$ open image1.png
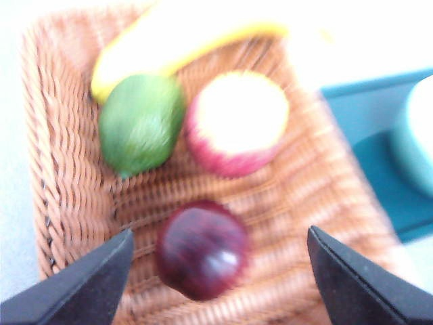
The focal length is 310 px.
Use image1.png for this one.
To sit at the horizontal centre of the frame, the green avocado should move right.
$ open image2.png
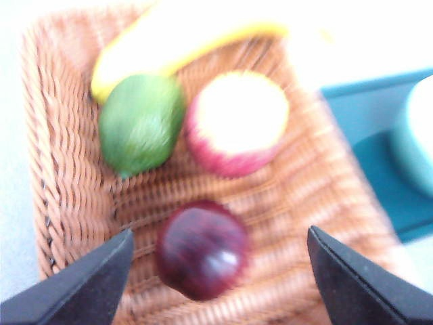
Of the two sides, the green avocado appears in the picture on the left.
